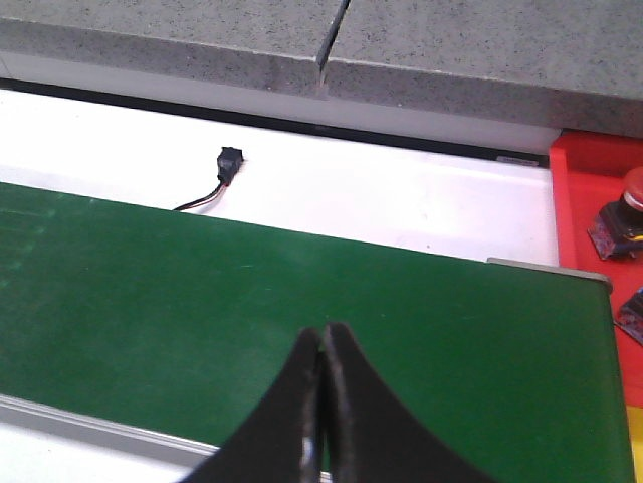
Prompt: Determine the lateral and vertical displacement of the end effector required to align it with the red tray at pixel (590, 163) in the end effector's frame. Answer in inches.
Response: Shift 9.5 in right and 1.3 in down.

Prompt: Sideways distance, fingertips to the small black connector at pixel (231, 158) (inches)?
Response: Something like 3.5 in left.

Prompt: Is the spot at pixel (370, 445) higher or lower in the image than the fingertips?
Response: In the image, the spot at pixel (370, 445) appears lower than the fingertips.

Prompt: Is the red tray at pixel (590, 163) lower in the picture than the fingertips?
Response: No.

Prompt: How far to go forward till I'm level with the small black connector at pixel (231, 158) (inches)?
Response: Roughly 14.5 in ahead of the tips.

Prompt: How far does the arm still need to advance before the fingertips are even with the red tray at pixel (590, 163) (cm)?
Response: 35.1 cm.

